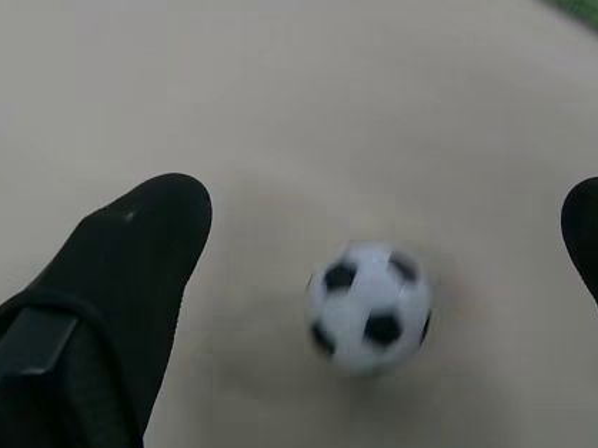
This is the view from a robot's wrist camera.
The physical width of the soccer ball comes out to 0.021 m.
